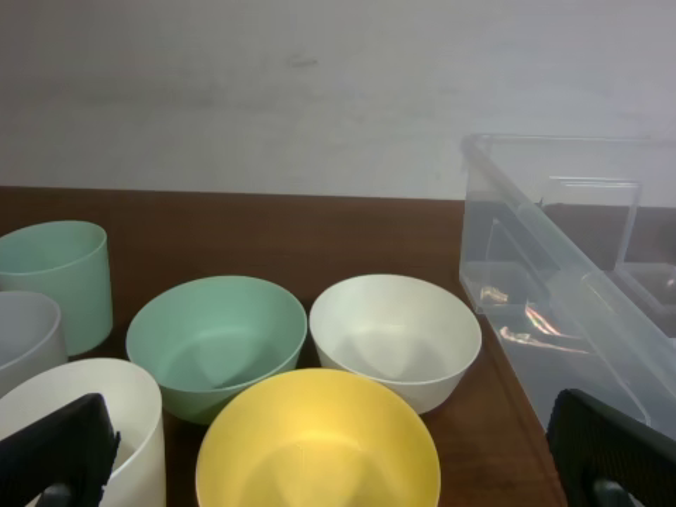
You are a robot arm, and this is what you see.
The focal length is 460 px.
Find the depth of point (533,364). 31.6 centimeters.
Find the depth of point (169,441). 28.8 centimeters.
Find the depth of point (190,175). 61.2 centimeters.
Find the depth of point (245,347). 35.8 centimeters.
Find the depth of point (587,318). 22.6 centimeters.
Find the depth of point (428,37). 52.8 centimeters.
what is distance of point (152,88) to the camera 55.5 centimeters.
